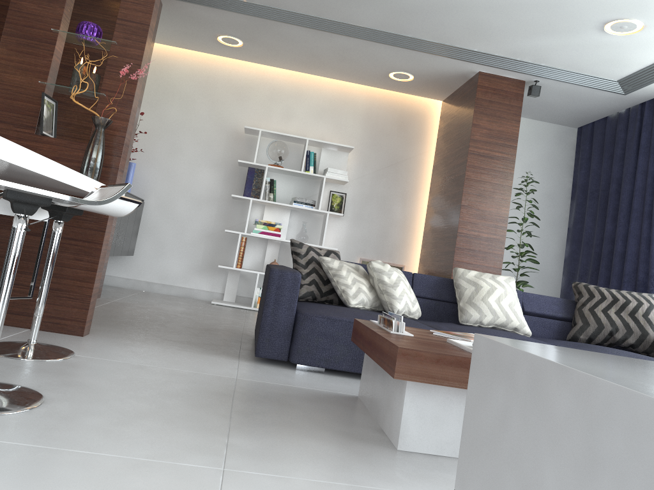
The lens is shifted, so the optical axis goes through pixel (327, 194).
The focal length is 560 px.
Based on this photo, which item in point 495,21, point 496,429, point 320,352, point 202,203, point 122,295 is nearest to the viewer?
point 496,429

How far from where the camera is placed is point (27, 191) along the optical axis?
5.26ft

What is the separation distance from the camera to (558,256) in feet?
20.5

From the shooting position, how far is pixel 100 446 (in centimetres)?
146

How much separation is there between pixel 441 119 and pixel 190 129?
8.89 feet

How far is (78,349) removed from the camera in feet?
8.37

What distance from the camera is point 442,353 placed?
1814mm

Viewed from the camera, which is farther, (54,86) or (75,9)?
(75,9)

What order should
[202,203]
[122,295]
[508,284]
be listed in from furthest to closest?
[202,203]
[122,295]
[508,284]

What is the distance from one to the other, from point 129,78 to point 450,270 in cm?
323

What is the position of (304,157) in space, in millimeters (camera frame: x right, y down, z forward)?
(-226, -385, 5795)

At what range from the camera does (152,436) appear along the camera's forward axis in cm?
161

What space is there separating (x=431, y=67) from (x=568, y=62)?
1.21 m

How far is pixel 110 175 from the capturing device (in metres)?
2.96

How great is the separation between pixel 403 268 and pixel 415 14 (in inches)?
111

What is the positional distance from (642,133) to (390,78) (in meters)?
2.43

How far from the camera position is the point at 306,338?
2.92 m

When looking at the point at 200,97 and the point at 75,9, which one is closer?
the point at 75,9

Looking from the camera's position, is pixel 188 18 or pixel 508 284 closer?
pixel 508 284

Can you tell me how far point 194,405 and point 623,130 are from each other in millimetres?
5144

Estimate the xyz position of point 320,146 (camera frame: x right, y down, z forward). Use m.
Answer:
(-0.07, -0.52, 6.05)

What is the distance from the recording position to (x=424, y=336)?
227 cm

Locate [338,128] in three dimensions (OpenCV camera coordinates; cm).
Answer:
(12, -73, 619)
